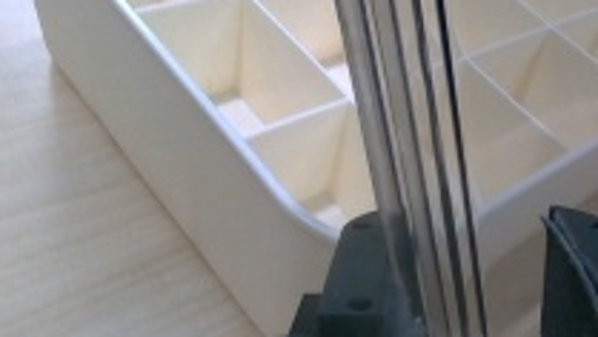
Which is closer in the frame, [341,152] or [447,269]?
[447,269]

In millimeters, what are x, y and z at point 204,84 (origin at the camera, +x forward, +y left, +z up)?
(260, 35, 33)

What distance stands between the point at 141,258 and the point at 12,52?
10.9cm

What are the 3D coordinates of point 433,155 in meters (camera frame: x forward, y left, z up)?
(0.074, -0.016, 0.002)

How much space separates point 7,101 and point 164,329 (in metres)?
0.111

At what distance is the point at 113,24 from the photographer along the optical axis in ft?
0.608

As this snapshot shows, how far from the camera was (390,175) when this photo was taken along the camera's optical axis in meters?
0.076

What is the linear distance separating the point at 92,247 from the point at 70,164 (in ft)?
0.121

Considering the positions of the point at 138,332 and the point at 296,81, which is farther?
the point at 296,81

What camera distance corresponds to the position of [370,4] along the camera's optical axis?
0.069 m

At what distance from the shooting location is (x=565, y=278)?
0.085 m

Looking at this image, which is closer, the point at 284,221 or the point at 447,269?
the point at 447,269

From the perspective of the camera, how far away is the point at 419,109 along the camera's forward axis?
0.072m

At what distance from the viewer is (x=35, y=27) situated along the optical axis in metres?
0.282

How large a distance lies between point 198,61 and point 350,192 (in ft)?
0.254

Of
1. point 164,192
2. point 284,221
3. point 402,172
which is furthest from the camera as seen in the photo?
point 164,192

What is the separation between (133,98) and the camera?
20.0 centimetres

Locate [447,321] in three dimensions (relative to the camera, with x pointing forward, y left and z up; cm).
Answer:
(8.0, -2.0, -2.0)

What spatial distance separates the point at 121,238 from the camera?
220 millimetres

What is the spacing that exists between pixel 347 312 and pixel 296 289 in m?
0.085

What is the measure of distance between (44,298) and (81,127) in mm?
73

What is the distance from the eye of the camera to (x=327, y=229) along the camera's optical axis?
0.400ft

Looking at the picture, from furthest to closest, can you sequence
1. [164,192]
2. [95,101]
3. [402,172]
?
1. [95,101]
2. [164,192]
3. [402,172]
